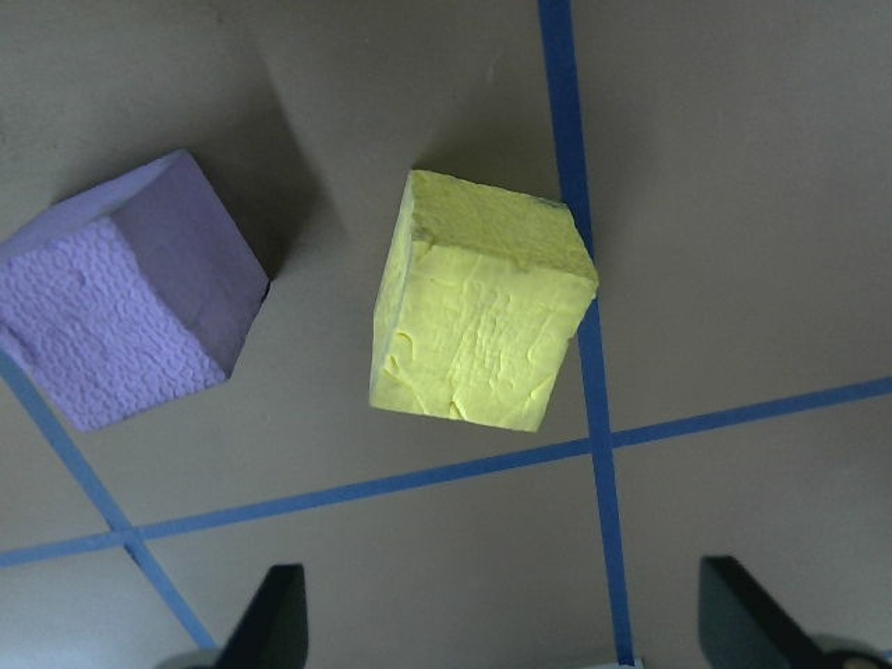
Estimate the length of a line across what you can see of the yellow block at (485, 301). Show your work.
Actual size: about 8.5 cm
Edge pixels: (456, 420), (512, 192)
Apparent size = sqrt((512 - 456)^2 + (420 - 192)^2) = 235 px
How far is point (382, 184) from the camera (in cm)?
23.4
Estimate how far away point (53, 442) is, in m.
0.289
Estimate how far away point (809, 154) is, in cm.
23.6
